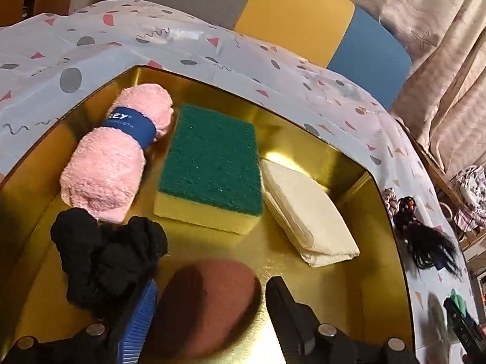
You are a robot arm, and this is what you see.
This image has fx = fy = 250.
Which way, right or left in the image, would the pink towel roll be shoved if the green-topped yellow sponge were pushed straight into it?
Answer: left
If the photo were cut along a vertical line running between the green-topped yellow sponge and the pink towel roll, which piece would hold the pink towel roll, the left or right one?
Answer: left
